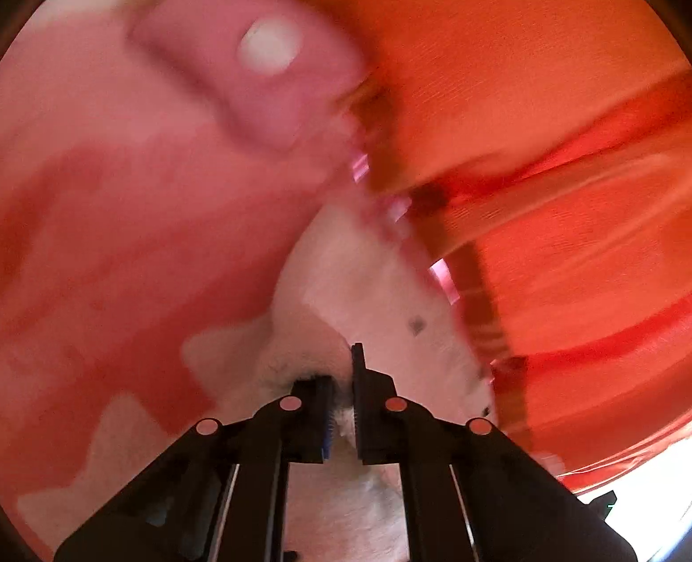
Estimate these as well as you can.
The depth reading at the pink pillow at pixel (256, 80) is 19.9 cm.
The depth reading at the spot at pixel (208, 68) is 17.2 cm.
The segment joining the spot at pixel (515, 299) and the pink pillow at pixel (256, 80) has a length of 44.1 cm.
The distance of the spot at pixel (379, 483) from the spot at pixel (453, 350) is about 21.5 cm.
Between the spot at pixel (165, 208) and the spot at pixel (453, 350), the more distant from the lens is the spot at pixel (453, 350).
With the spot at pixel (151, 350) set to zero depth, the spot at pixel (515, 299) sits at 25.6 cm.
